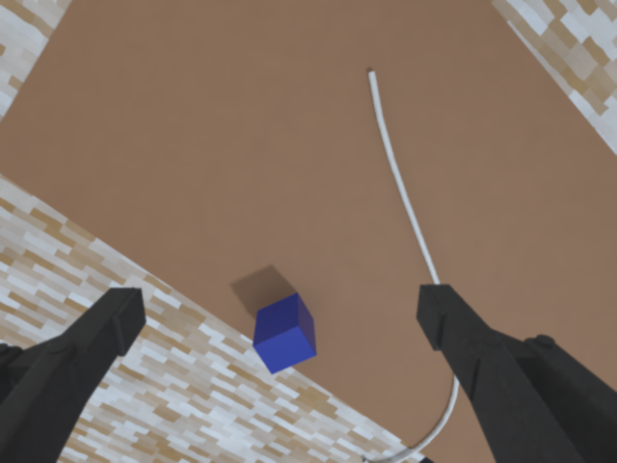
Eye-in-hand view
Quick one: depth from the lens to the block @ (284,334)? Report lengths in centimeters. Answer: Its depth is about 34.4cm.
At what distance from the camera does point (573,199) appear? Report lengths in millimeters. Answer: About 370mm.
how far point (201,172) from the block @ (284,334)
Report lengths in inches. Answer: Somewhere around 6.3in.
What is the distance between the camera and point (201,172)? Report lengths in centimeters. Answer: Maybe 34.6cm.
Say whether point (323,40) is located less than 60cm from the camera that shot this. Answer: Yes
